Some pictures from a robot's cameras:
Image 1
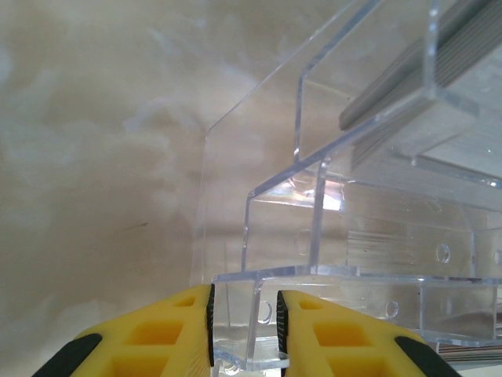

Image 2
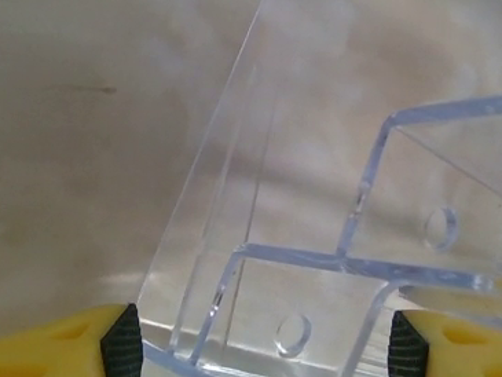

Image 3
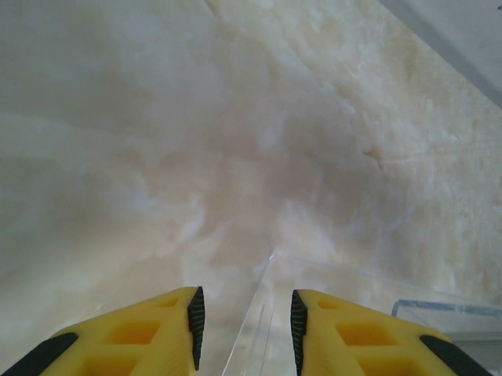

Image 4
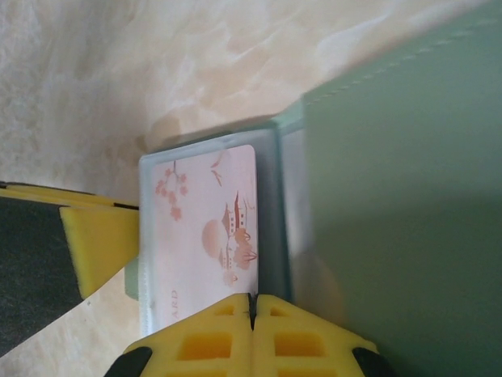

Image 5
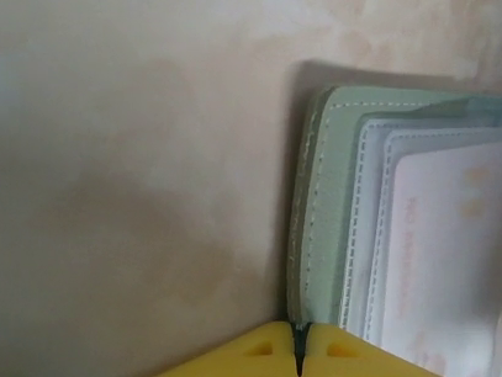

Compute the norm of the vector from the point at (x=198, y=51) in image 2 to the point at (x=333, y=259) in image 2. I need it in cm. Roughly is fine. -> Around 6 centimetres
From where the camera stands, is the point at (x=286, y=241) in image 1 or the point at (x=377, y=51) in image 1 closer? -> The point at (x=286, y=241) in image 1
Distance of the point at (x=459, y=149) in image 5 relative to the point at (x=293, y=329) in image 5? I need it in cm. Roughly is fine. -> Around 6 centimetres
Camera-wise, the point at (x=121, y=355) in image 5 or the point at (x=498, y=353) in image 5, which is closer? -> The point at (x=121, y=355) in image 5
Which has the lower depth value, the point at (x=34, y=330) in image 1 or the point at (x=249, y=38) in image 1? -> The point at (x=34, y=330) in image 1
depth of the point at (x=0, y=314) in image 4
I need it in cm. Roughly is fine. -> Around 11 centimetres
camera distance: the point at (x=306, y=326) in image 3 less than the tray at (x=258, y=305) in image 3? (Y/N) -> Y
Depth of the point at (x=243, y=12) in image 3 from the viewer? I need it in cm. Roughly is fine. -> Around 15 centimetres
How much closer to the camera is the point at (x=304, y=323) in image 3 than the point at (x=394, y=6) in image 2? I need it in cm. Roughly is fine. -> 6 centimetres
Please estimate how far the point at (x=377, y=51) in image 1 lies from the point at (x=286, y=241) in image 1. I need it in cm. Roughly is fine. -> Around 12 centimetres
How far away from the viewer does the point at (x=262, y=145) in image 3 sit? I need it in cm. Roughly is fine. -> Around 16 centimetres
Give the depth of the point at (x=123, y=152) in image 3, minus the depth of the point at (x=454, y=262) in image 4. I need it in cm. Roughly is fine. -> 5 centimetres
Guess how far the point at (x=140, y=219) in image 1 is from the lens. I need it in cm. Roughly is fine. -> Around 11 centimetres
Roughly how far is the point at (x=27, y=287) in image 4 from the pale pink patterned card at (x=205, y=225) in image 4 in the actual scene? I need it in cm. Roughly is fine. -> Around 6 centimetres
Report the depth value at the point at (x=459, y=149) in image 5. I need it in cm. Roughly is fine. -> Around 11 centimetres
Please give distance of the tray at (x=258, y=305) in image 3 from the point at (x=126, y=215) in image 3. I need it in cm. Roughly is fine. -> Around 8 centimetres
